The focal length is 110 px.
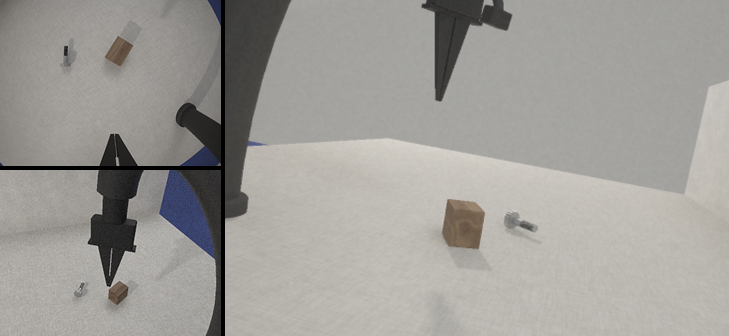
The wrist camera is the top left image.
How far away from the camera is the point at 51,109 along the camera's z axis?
0.985 feet

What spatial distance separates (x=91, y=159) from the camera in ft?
1.110

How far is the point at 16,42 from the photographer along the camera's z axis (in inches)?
10.15

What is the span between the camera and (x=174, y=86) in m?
0.299

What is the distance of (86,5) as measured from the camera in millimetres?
252

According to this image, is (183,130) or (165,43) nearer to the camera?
(165,43)

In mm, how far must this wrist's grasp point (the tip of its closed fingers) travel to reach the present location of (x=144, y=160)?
367

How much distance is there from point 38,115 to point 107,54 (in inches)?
12.05

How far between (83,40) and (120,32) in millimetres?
100

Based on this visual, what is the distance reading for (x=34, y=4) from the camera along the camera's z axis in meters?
0.238

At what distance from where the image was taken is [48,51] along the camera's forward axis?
0.271 meters

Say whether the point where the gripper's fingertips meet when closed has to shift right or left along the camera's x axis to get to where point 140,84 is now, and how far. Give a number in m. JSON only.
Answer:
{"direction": "right", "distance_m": 0.079}

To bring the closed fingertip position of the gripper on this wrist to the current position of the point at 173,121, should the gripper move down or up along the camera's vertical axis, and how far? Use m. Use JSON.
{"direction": "down", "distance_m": 0.074}

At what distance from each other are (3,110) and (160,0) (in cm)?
73.4

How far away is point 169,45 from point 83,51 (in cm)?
24.9

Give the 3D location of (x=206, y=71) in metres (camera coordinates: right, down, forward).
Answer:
(0.364, -0.043, 0.295)

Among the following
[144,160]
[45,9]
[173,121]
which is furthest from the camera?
[144,160]

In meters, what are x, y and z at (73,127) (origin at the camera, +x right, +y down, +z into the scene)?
(-0.117, 0.140, 0.312)

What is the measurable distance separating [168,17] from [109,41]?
0.669ft

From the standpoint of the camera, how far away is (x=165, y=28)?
10.60 inches

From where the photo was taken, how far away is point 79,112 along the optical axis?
0.303m

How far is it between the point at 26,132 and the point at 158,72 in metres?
0.531

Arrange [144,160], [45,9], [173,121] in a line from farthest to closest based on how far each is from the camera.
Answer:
[144,160] > [173,121] > [45,9]

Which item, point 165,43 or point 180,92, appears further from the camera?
point 180,92

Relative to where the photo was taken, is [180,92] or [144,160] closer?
[180,92]

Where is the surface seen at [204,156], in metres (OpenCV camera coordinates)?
(2.024, 1.594, 1.333)

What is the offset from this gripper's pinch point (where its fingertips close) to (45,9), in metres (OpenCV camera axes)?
(-0.211, -0.295, 0.126)
